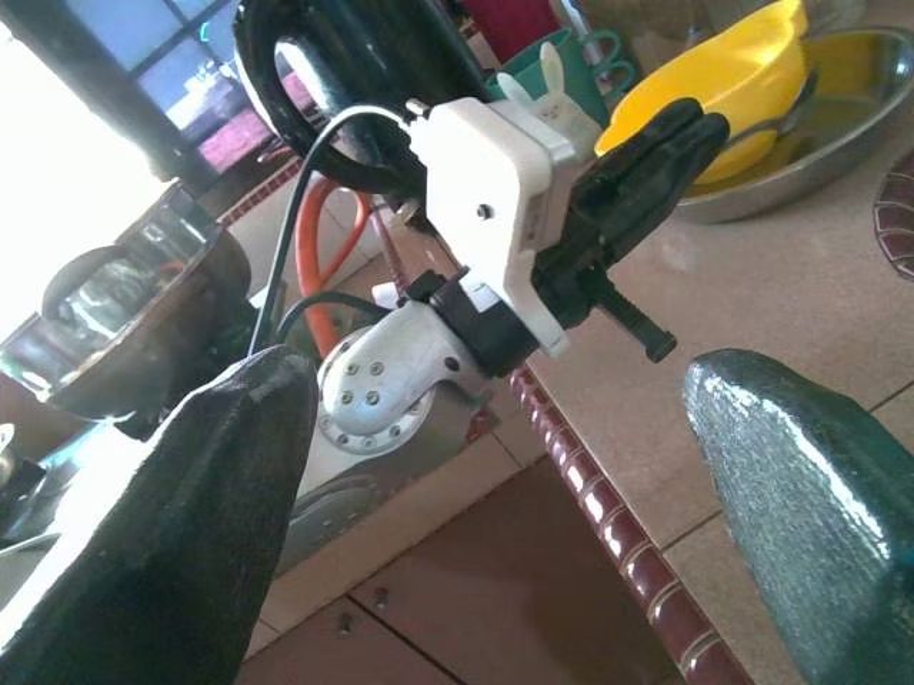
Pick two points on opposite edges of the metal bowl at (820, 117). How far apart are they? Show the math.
Physical span ~ 12.6 cm
Edge pixels: (744, 215), (890, 28)
Span in the image = sqrt((890 - 744)**2 + (215 - 28)**2) = 237 px
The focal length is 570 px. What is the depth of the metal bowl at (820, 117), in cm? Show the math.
Distance from the camera = focal length * physical span / span in the image = 570 * 12.6 / 237 = 30.3 cm
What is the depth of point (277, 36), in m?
0.464
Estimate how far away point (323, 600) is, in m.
0.599
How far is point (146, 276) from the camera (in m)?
0.672
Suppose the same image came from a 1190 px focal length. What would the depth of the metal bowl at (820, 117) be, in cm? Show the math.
Distance from the camera = focal length * physical span / span in the image = 1190 * 12.6 / 237 = 63.3 cm
